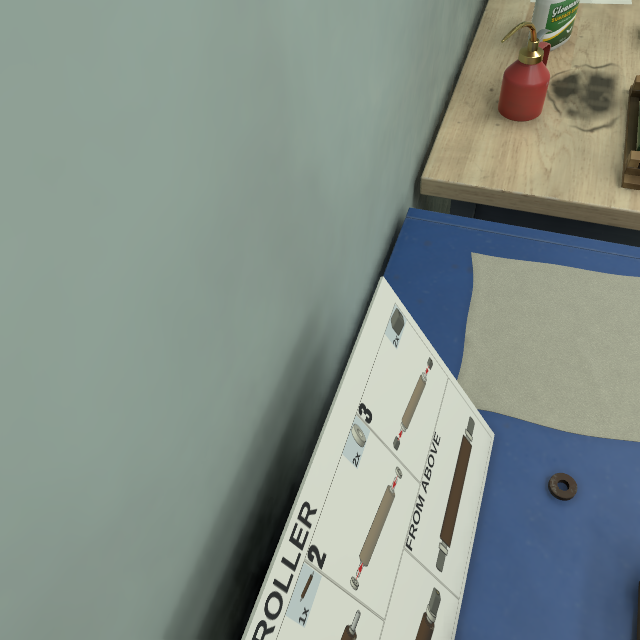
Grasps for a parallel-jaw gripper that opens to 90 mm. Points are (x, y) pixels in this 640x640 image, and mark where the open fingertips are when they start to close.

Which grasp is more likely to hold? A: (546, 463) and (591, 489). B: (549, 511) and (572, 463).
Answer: B

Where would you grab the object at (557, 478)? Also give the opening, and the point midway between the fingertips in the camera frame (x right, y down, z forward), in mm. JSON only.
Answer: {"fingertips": [[539, 474], [584, 502]], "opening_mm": 51, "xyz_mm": [264, 183, 650]}

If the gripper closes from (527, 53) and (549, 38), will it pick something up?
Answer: No

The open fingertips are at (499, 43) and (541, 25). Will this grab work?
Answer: No

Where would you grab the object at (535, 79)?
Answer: [[522, 40], [554, 51]]

